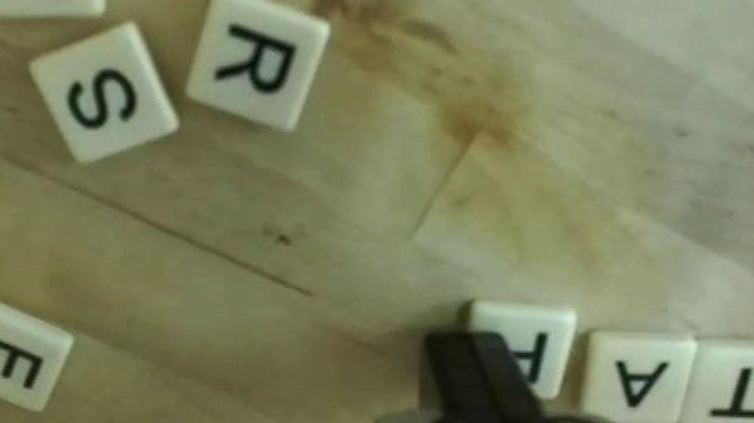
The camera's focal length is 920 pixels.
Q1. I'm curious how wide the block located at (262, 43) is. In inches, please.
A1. 0.7 inches.

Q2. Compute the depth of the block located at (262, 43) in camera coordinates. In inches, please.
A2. 5.7 inches.

